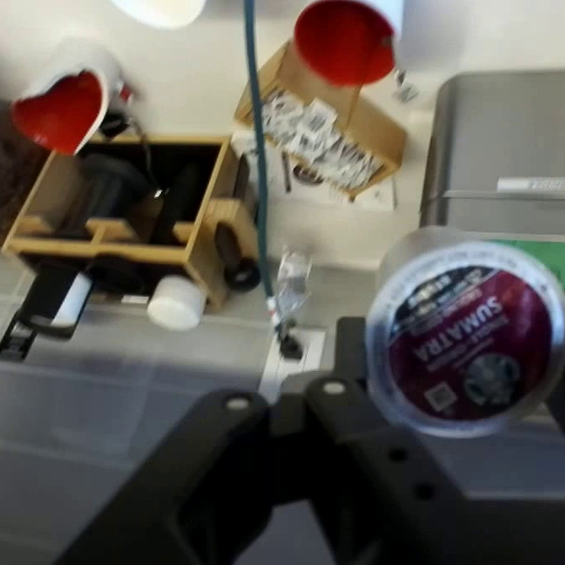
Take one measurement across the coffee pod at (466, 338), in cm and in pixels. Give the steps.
Real size ≈ 4.7 cm
Endpoints: (438, 436), (495, 244)
Size in pixels = √((495 − 438)² + (436 − 244)²) = 200 px
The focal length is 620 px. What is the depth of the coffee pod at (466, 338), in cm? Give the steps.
Depth = focal length × real size / size in pixels = 620 × 4.7 / 200 = 14.6 cm
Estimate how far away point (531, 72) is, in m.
0.63
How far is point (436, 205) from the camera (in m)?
0.59
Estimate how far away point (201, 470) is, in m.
0.10
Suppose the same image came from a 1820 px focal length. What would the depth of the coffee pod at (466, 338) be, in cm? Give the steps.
Depth = focal length × real size / size in pixels = 1820 × 4.7 / 200 = 42.8 cm
